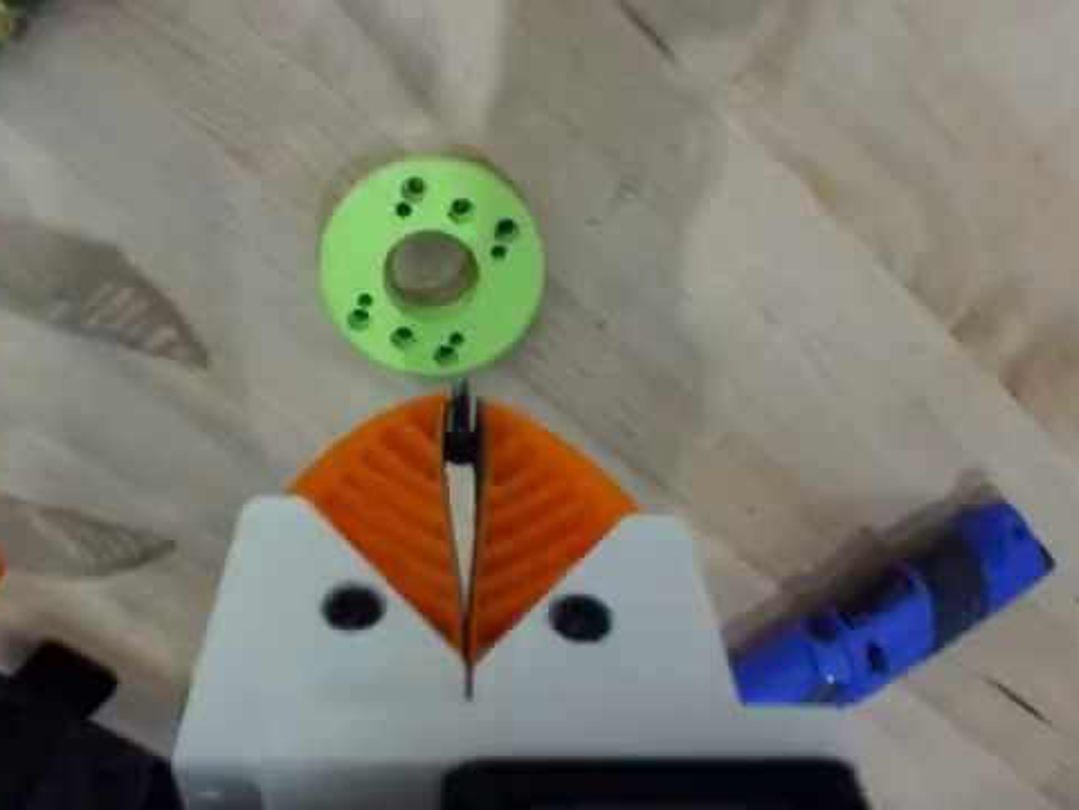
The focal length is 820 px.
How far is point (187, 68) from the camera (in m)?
0.306
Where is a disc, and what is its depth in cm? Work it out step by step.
Pixel: (432, 327)
Edge pixels: (320, 265), (542, 265)
Apparent size = 542 - 320 = 222 px
Physical size ≈ 8.7 cm
Distance from the camera = focal length · physical size / apparent size = 820 · 8.7 / 222 = 32.1 cm
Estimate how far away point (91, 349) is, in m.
0.359
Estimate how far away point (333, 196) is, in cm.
32.7
